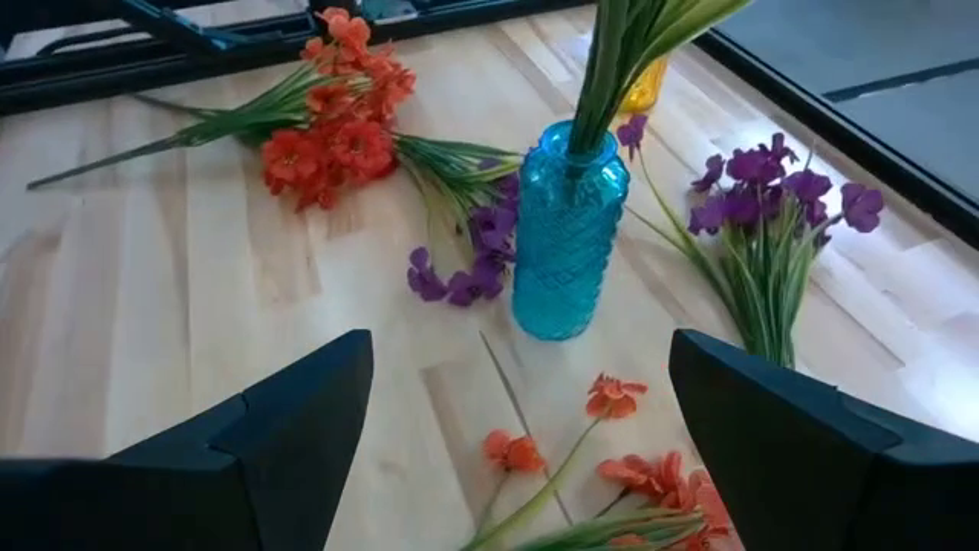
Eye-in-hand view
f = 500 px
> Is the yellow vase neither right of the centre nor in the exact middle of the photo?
No.
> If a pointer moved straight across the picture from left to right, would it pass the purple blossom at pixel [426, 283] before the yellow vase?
Yes.
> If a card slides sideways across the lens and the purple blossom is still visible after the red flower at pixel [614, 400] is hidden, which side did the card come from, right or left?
Right.
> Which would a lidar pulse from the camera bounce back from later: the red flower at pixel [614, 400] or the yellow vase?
The yellow vase.
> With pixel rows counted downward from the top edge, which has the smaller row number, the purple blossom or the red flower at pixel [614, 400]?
The purple blossom.
